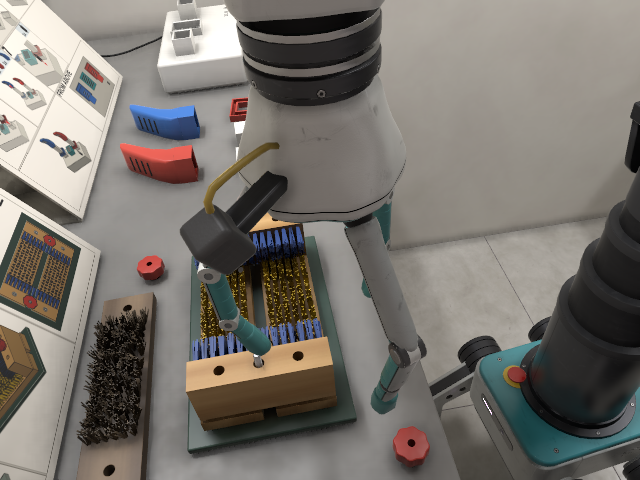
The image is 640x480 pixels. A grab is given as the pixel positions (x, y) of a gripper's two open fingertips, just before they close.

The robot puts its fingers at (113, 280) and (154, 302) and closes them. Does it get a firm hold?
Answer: No

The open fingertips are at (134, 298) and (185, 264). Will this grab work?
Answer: No

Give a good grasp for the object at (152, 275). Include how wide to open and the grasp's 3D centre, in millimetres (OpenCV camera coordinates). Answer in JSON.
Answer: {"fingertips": [[131, 281], [173, 263]], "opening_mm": 51, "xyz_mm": [-197, 38, 599]}

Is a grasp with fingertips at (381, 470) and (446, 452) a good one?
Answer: Yes

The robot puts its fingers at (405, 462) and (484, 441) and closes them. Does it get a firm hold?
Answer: No

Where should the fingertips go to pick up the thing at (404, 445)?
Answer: [[380, 444], [441, 458]]

